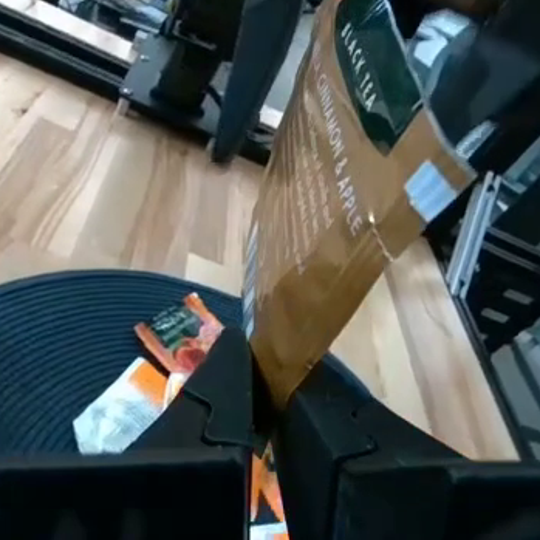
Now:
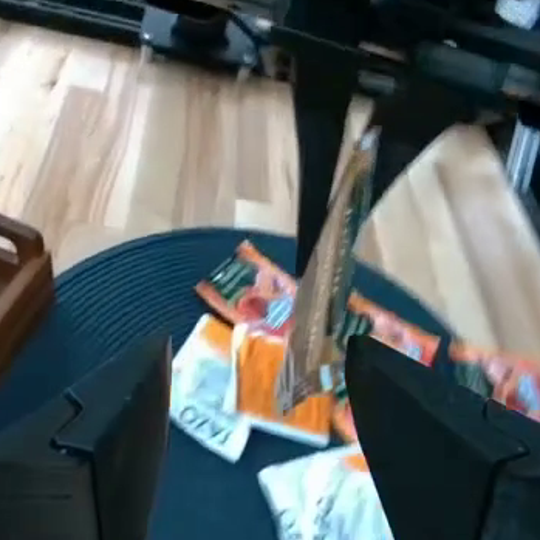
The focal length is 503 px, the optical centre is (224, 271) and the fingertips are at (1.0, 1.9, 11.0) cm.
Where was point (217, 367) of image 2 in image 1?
[145, 414]
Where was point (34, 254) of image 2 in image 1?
out of view
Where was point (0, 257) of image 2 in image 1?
out of view
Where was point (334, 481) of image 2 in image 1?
out of view
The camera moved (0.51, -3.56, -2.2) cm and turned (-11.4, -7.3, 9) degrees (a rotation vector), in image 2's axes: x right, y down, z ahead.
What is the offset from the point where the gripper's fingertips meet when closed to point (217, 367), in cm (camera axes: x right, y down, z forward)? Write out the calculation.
Match in image 1: (145, 414)
Lens distortion: small
Corrected for the turn = (145, 414) rotated by (11.4, 7.3, -9) degrees = (226, 315)
Disparity in y = 315 − 367 = -52 px
Pixels from centre = 315 − 271 = 44 px
Depth = (focal length × move down − pixels from centre × move ahead) ÷ disparity = (503 × (-3.56) − 44 × (-2.2)) ÷ (-52) = (-1790.68 − (-96.8)) ÷ (-52) = -1693.88 ÷ (-52) = 32.6 cm
Right of the camera = (x − centre x) × depth ÷ focal length = (217 − 224) × 32.6 ÷ 503 = -0.5 cm
Down from the camera = (y − centre y) × depth ÷ focal length = (367 − 271) × 32.6 ÷ 503 = 6.2 cm
From the fingertips = (right, down, depth) − fingertips = (-0.5, 6.2, 32.6) − (1.0, 1.9, 11.0) = (-1.5, 4.3, 21.6) cm
Between the fingers? no
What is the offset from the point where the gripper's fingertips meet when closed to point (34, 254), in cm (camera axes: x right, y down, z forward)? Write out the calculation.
Match in image 1: out of view, so can't triangulate
Estimated depth ≈ 29.6 cm
Right of the camera = (x − centre x) × depth ÷ focal length = (34 − 224) × 29.6 ÷ 503 = -11.2 cm
Down from the camera = (y − centre y) × depth ÷ focal length = (254 − 271) × 29.6 ÷ 503 = -1.0 cm
From the fingertips = (right, down, depth) − fingertips = (-11.2, -1.0, 29.6) − (1.0, 1.9, 11.0) = (-12.2, -2.9, 18.6) cm
Between the fingers? no
